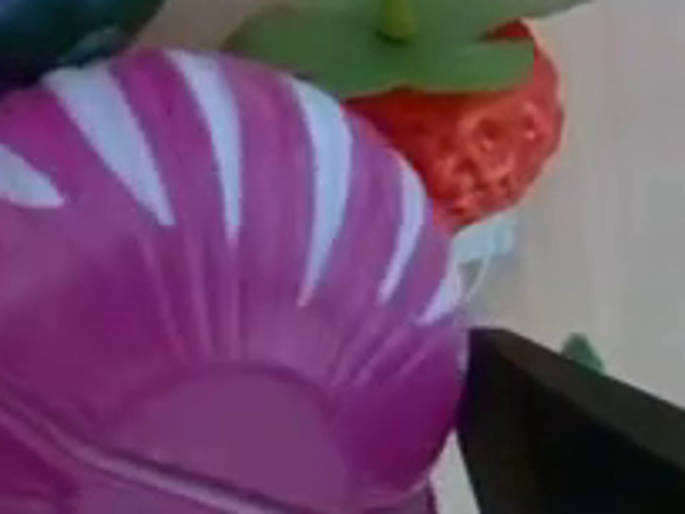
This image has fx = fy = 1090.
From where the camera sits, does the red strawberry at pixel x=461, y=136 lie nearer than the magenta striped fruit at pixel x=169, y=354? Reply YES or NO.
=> NO.
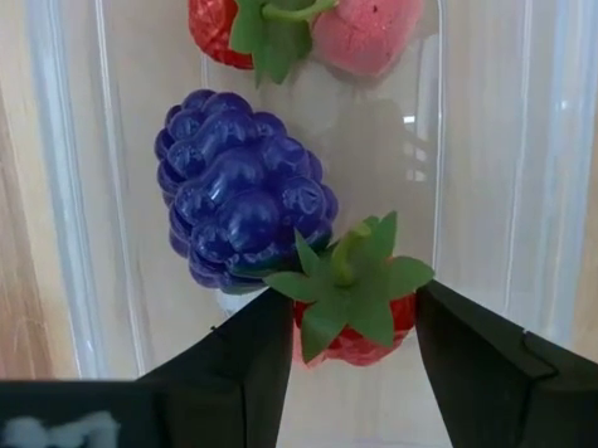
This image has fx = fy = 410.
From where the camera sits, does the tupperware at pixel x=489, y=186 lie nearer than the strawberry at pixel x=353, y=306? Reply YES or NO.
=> NO.
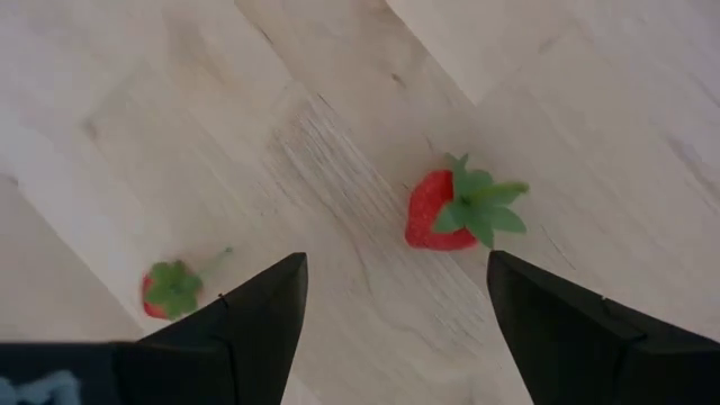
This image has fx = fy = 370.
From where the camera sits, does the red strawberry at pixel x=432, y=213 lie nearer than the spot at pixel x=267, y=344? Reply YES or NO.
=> NO.
